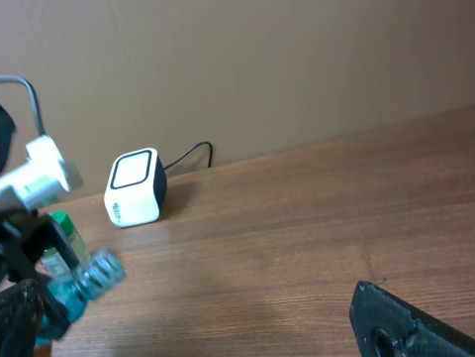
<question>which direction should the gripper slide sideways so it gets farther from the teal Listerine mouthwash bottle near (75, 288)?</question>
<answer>right</answer>
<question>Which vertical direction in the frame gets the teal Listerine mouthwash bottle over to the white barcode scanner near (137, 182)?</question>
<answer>up</answer>
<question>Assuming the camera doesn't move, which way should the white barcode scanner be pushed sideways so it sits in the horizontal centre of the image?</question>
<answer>right</answer>
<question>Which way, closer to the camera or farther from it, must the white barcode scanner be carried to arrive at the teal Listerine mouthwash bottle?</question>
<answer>closer</answer>
